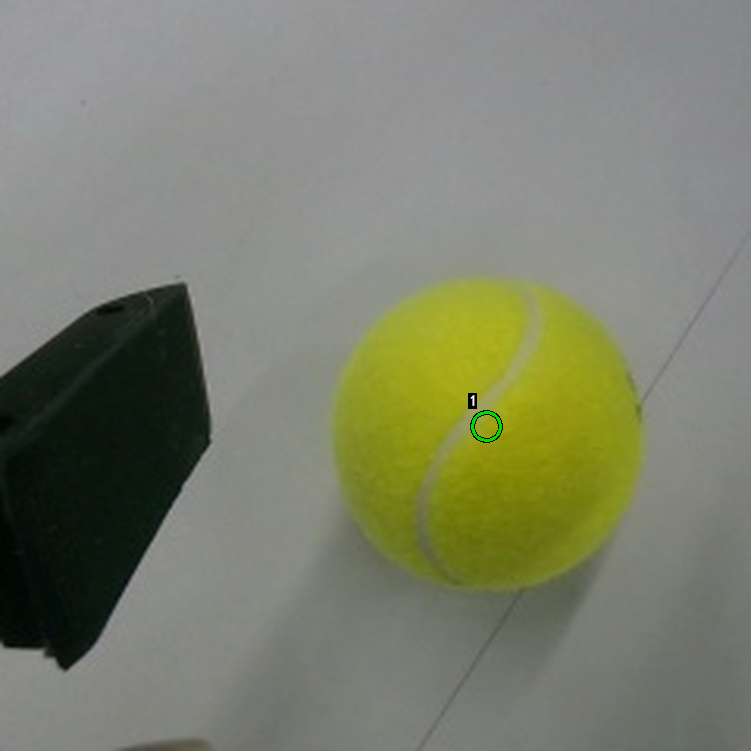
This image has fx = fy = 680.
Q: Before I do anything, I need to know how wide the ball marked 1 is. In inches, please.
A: 2.4 inches
